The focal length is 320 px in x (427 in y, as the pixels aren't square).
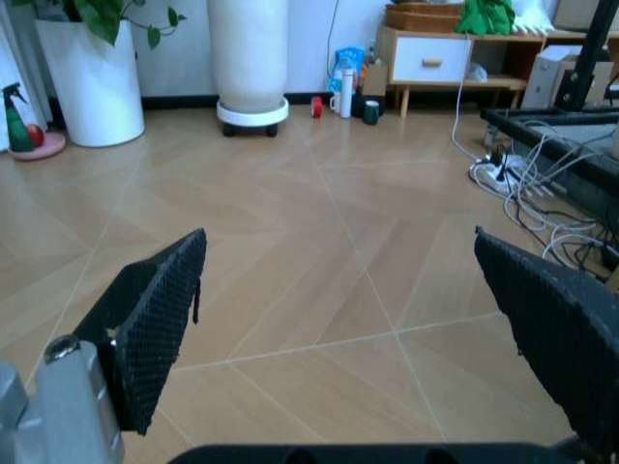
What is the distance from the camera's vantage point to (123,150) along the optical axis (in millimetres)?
1494

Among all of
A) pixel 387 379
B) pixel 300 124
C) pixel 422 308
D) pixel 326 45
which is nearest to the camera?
pixel 387 379

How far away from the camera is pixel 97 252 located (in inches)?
37.23

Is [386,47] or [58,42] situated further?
[386,47]

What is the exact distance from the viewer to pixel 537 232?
1.118m

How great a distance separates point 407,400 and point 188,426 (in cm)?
44.5

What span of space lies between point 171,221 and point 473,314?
0.968 meters

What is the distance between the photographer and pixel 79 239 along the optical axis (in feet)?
3.242

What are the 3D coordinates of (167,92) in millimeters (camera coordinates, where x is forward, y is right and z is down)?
(1957, -888, -669)

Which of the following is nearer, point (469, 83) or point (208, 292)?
point (208, 292)

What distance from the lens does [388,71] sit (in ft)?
6.230

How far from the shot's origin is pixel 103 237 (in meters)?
1.005

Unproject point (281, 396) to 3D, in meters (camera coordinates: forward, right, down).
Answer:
(0.652, -0.057, 0.253)

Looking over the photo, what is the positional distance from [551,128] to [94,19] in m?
2.125

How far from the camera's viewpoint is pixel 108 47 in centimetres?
138.9

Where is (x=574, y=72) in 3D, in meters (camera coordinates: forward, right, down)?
(1.650, 1.394, -0.643)

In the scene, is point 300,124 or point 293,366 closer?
point 293,366

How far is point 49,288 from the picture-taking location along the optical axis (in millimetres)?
832

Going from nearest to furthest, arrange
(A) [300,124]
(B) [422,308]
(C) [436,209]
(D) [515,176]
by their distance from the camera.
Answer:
(B) [422,308], (C) [436,209], (D) [515,176], (A) [300,124]

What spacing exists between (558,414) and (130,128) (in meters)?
1.826

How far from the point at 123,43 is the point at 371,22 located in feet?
4.731

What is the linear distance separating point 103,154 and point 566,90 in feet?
7.866

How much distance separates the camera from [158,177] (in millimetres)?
1315
